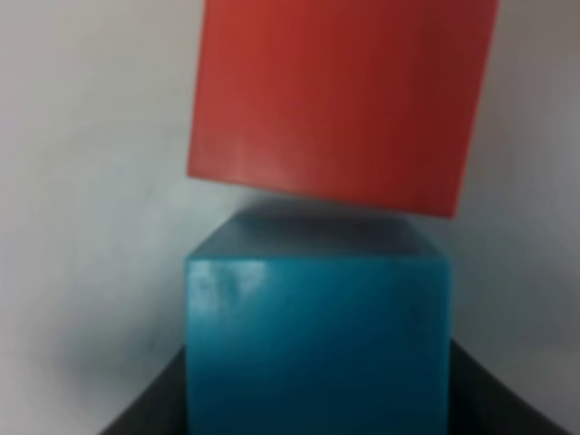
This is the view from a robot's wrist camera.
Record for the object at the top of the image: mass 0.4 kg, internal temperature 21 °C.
What's the depth to the surface at (x=533, y=298)? Round it.
13 cm
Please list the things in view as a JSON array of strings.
["red block", "blue block", "dark gripper fingers", "pale grey surface"]
From where this photo was taken, how far away is the scattered cyan-blue block at (x=317, y=336)? Round it.
10 cm
How far from the camera would you say the surface at (x=207, y=195) is? Round it.
13 cm
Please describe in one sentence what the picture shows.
The picture is a slightly blurred close-up of a blue block between dark gripper fingers at the bottom, with a red block just beyond it on a pale grey surface.
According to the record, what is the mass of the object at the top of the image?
The recorded mass of the object is 0.4 kg.
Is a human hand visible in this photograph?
No, there is no human hand visible in the photograph.
